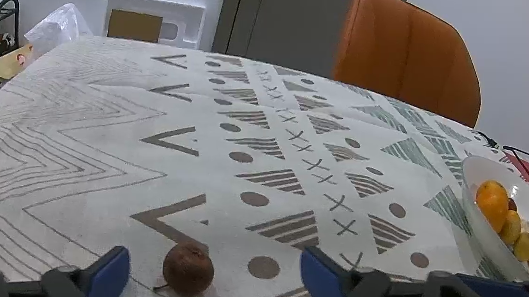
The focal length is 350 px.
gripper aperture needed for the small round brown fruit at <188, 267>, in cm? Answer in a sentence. The small round brown fruit at <188, 267> measures 2.5 centimeters across.
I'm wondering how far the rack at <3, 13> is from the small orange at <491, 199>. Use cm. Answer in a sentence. The straight-line distance between the small orange at <491, 199> and the rack at <3, 13> is 180.4 centimeters.
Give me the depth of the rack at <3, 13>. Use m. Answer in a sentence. The rack at <3, 13> appears at a camera distance of 1.297 meters.
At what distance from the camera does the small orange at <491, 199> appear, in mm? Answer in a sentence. Relative to the camera, the small orange at <491, 199> sits at a depth of 237 millimeters.
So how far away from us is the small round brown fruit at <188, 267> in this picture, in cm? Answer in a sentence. The estimated depth of the small round brown fruit at <188, 267> from the camera is 15.6 centimeters.
